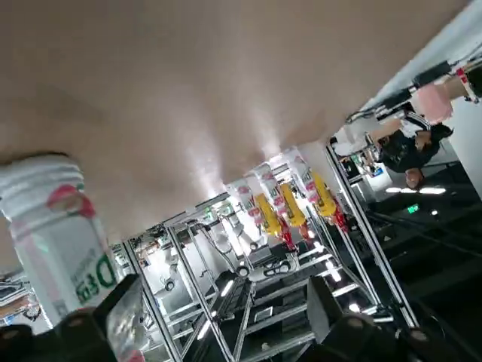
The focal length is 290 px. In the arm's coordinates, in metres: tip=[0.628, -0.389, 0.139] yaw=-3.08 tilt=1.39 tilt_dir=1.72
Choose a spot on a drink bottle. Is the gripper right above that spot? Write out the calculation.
Drink bottle: at (59, 234)
Where the gripper would land: (118, 53)
Offset right in the image ~ -0.114 m
Offset up in the image ~ -0.066 m
Image right, in the arm's axes = (cos(yaw), sin(yaw)) = (cos(-3.08), sin(-3.08)) = (-0.998, -0.062)
Image up, in the arm's axes = (-sin(yaw), cos(yaw)) = (0.062, -0.998)
Move = offset right * image right + offset up * image up = -0.114 * (-0.998, -0.062) + (-0.066) * (0.062, -0.998) = (0.110, 0.073) m
Goal = tip + move = (0.628, -0.389) + (0.110, 0.073) = (0.738, -0.316) m
Length of the move = sqrt(0.110**2 + 0.073**2) = 0.132 m
Lined up (within 0.02 m)? 0.132 >= 0.02, so no
